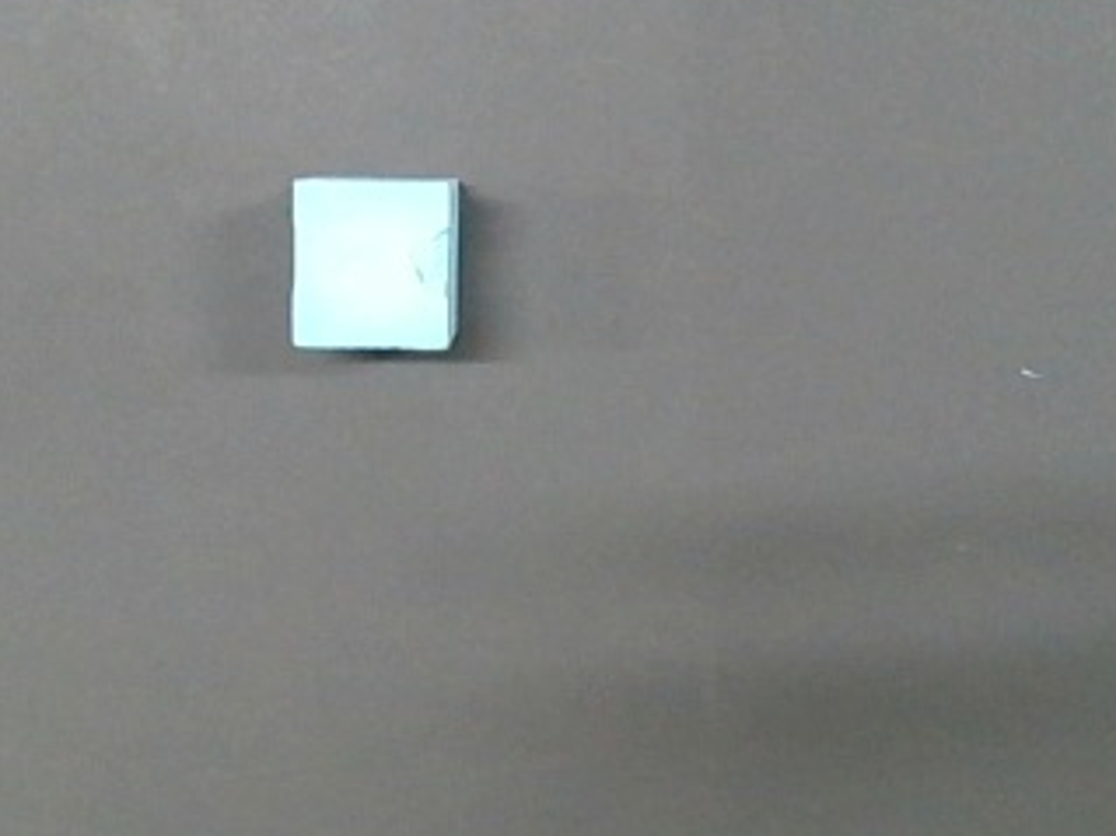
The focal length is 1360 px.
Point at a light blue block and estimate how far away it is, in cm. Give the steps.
Location: (376, 239)
Edge pixels: (374, 180), (374, 348)
Apparent span = 348 − 180 = 168 px
Real span ≈ 6.2 cm
Distance = focal length × real span ÷ apparent span = 1360 × 6.2 ÷ 168 = 50.2 cm
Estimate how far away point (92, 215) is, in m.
0.56
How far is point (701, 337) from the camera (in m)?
0.56
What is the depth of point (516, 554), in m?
0.58
